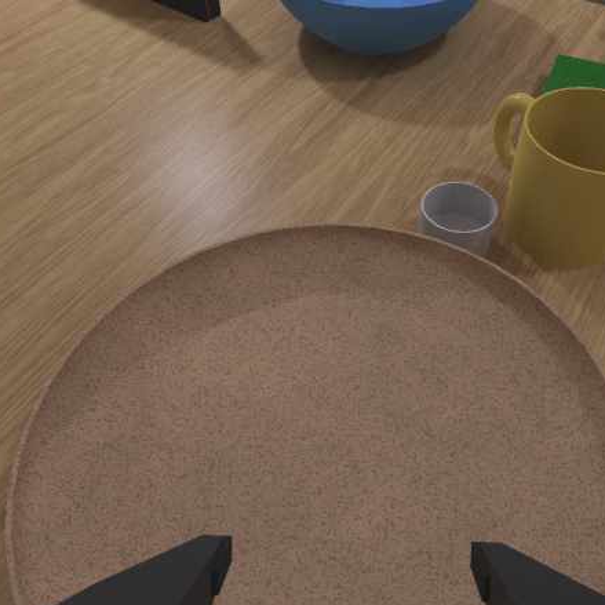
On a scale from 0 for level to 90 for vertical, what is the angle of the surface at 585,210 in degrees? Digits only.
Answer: 88
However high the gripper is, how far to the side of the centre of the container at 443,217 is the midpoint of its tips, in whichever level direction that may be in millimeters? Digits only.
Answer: 208
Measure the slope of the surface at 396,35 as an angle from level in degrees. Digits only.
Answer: 57
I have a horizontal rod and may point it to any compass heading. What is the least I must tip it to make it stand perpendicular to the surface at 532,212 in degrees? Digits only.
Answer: 3
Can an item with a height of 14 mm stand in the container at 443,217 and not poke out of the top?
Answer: yes
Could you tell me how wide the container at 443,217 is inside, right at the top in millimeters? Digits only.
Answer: 38
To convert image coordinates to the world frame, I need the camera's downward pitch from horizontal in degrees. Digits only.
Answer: 50
